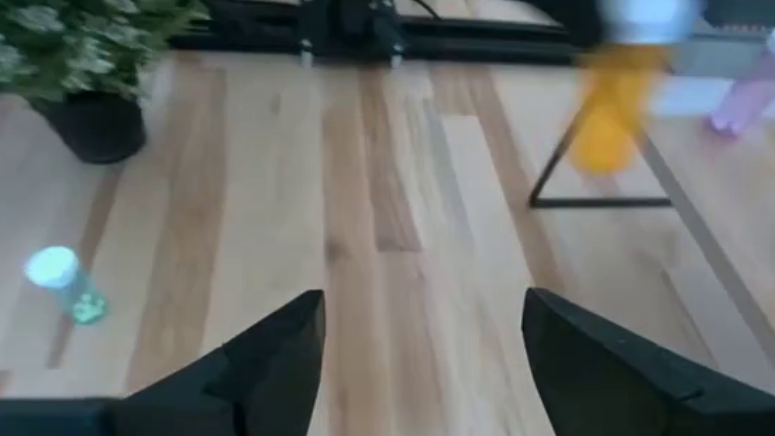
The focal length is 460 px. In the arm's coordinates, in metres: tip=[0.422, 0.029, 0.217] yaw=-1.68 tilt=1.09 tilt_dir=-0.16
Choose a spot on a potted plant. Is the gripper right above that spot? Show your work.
Potted plant: at (61, 33)
Going straight down, the gripper lands: below the picture
Gap right in the picture ≈ -0.208 m
Gap up in the picture ≈ 0.222 m
Picture right, in the arm's axes = (cos(yaw), sin(yaw)) = (cos(-1.68), sin(-1.68)) = (-0.109, -0.994)
Picture up, in the arm's axes = (-sin(yaw), cos(yaw)) = (0.994, -0.109)
Move = gap right * picture right + gap up * picture up = -0.208 * (-0.109, -0.994) + 0.222 * (0.994, -0.109) = (0.243, 0.183) m
Target = tip + move = (0.422, 0.029) + (0.243, 0.183) = (0.665, 0.212) m
Distance to move = sqrt(0.243^2 + 0.183^2) = 0.304 m
Lined up (within 0.02 m)? 0.304 >= 0.02, so no
